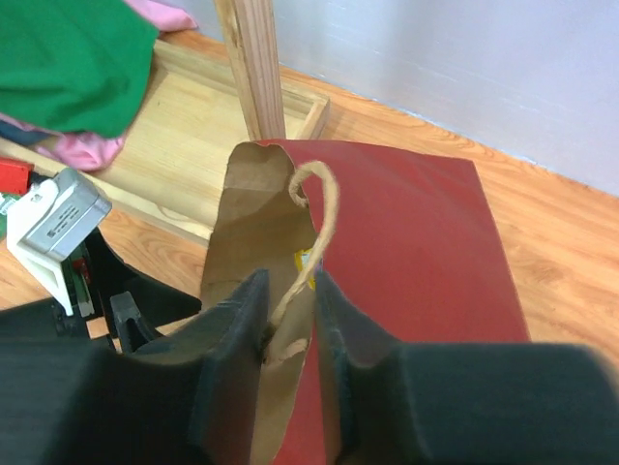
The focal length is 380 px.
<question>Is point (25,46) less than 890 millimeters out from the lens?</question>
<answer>yes</answer>
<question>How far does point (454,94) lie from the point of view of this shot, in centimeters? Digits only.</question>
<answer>47.2</answer>
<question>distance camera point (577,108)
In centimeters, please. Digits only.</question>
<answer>40.9</answer>
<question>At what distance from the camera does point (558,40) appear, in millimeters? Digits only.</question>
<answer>358</answer>
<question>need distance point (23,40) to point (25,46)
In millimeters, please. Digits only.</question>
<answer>7</answer>
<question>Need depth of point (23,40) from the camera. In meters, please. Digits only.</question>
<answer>0.446</answer>
